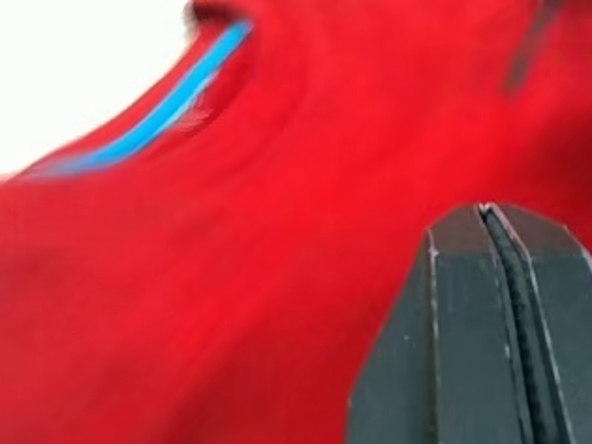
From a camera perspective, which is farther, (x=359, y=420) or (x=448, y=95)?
(x=448, y=95)

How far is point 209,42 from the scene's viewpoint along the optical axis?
0.23 metres

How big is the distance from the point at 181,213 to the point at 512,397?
13.0 centimetres

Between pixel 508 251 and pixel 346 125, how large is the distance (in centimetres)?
12.7

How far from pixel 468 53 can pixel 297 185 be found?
68mm

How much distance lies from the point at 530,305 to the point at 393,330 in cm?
1.3

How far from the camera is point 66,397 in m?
0.14

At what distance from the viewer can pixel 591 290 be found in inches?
2.71

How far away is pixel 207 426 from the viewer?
0.13 m

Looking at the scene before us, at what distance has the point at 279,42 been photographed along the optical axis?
0.741ft

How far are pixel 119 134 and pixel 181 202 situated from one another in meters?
0.04

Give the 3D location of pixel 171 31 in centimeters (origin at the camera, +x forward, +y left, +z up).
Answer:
(25.4, 4.1, 6.5)

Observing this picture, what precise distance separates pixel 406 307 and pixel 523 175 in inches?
4.31

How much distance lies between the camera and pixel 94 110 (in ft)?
0.75

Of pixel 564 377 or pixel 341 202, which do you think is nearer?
pixel 564 377

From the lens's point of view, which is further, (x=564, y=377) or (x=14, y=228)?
(x=14, y=228)

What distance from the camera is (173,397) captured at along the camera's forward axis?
0.455 ft

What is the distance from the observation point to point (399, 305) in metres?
0.07

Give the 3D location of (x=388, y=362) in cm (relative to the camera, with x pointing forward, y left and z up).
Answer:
(6.7, -0.8, -1.3)

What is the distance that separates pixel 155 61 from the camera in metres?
0.24

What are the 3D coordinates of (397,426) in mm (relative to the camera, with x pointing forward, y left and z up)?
(62, -8, -17)
